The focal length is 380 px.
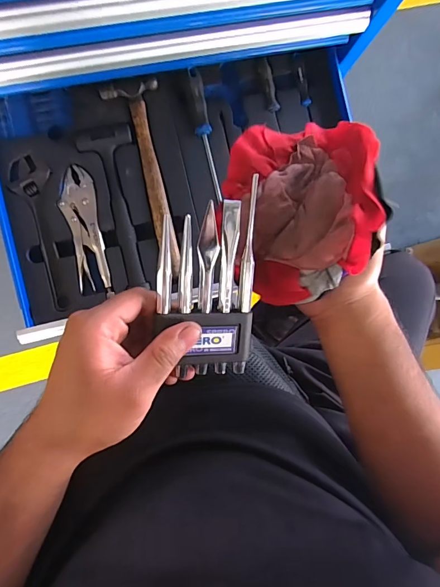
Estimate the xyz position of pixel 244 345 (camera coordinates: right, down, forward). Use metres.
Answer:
(0.019, 0.040, 0.288)

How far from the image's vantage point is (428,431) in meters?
0.304

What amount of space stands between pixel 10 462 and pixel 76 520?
0.079 m

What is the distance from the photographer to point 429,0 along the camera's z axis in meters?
1.464

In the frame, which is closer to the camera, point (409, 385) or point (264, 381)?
point (409, 385)

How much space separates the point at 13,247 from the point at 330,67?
614 millimetres

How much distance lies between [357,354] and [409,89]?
4.871 feet

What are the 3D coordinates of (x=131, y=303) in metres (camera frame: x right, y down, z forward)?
(-0.061, 0.007, 0.260)

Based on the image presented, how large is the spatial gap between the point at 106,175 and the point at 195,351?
448 millimetres

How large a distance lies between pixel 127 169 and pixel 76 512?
501 millimetres

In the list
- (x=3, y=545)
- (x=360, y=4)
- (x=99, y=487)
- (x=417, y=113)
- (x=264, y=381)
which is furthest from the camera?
(x=417, y=113)

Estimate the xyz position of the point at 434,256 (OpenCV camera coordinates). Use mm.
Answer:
(807, -140, 1418)

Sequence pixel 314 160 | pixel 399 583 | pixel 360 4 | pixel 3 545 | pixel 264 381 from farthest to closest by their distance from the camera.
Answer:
pixel 360 4 → pixel 264 381 → pixel 314 160 → pixel 3 545 → pixel 399 583

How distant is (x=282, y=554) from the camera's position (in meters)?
0.222

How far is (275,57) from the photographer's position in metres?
0.658

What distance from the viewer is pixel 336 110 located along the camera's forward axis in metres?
0.663

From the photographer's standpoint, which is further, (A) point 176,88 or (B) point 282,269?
(A) point 176,88

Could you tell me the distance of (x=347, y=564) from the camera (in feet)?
0.706

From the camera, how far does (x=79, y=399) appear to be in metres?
0.236

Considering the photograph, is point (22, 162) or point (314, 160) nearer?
point (314, 160)

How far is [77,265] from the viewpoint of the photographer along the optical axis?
607 millimetres

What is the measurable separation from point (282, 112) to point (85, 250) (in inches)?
16.21

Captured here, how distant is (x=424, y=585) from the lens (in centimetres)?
20.7
